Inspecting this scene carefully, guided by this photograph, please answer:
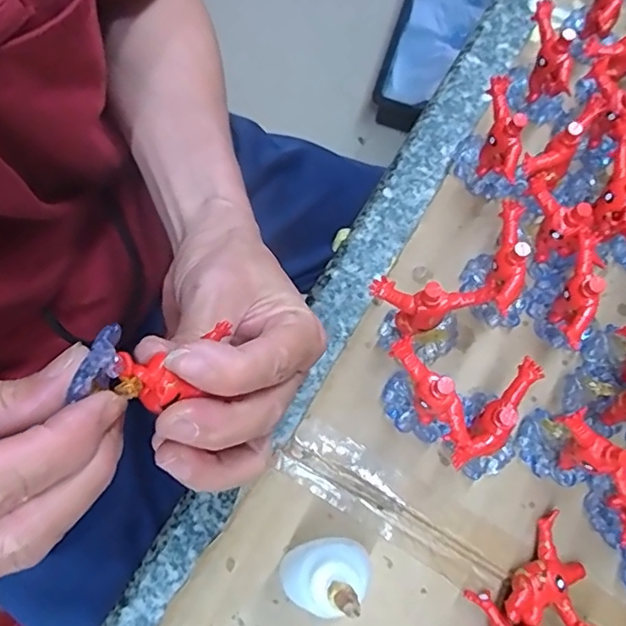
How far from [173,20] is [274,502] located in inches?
10.52

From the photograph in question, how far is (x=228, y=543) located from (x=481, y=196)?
216 millimetres

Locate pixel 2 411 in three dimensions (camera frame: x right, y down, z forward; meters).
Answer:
(-0.092, 0.029, 0.165)

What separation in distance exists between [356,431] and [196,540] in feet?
0.280

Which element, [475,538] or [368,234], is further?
[368,234]

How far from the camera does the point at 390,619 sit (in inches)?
9.26

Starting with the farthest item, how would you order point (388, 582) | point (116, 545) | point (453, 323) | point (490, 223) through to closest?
point (116, 545) → point (490, 223) → point (453, 323) → point (388, 582)

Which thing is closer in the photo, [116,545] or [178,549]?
[178,549]

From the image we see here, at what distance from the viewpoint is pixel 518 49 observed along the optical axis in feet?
1.113

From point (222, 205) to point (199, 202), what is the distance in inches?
0.52

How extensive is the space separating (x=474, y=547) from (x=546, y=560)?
29mm

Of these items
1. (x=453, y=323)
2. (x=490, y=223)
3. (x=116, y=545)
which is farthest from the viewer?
(x=116, y=545)

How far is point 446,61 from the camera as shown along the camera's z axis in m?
1.146

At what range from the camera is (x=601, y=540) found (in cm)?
24.8

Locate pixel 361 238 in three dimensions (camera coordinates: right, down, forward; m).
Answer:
(0.026, -0.039, 0.295)

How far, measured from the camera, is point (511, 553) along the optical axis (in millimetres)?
244

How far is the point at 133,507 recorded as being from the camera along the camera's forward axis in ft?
1.242

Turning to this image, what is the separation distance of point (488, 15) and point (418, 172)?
0.416 ft

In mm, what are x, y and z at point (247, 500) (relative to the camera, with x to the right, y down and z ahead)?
(-29, 83, 247)

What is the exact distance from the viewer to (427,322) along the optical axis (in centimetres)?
24.2

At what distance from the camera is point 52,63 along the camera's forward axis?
0.709 ft

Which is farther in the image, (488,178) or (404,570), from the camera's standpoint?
(488,178)

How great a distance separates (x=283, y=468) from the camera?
0.825 feet
